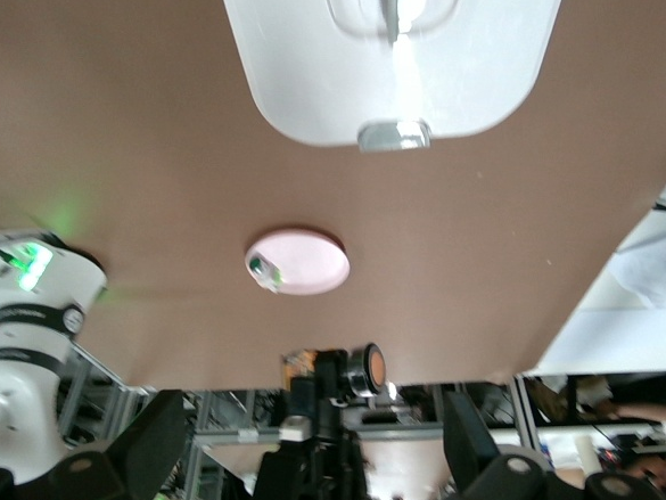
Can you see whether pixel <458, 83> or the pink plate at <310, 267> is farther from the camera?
the pink plate at <310, 267>
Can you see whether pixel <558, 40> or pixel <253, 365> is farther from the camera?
pixel <253, 365>
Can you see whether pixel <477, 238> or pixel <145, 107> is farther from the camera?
pixel <477, 238>
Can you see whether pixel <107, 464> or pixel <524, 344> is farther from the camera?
pixel <524, 344>
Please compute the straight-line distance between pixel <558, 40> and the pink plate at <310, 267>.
~51.6 centimeters
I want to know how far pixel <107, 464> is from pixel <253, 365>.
~113.3 centimeters
